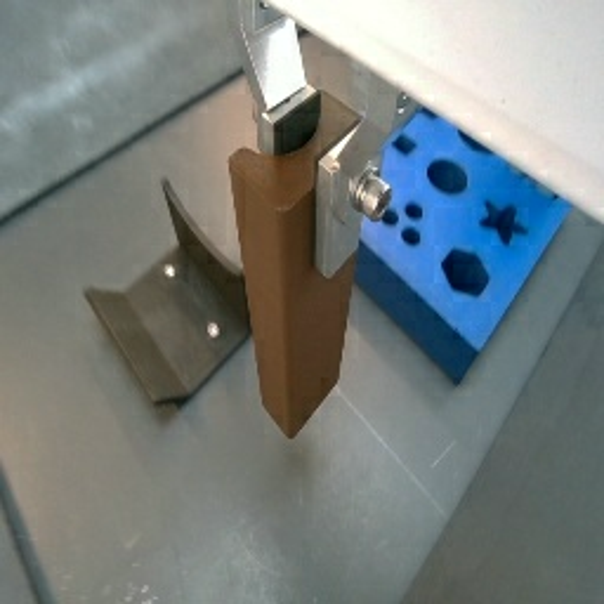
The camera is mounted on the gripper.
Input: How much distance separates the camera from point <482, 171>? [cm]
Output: 39.4 cm.
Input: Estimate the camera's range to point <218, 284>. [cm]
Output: 36.1 cm.
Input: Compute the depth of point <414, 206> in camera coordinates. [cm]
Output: 37.4 cm.
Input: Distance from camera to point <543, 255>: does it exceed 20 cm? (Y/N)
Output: Y.
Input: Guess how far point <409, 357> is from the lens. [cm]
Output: 35.3 cm.
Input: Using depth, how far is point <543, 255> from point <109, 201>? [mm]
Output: 506 mm.
